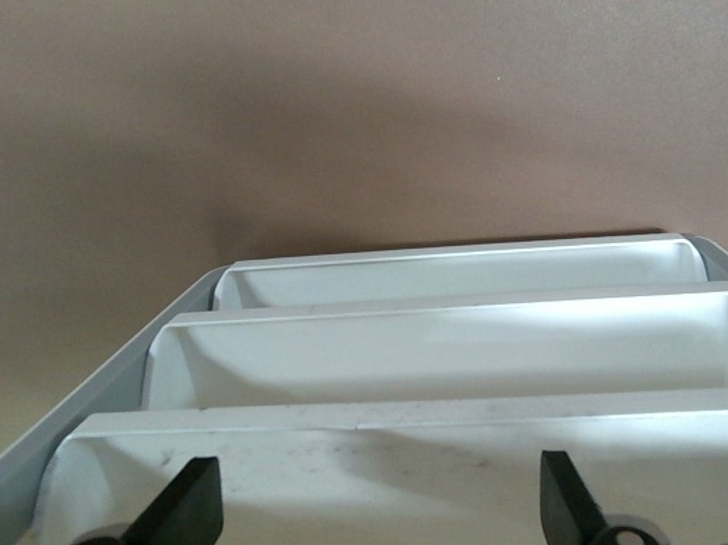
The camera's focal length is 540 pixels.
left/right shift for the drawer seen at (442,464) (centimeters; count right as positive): +2
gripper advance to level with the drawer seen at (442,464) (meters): 0.01
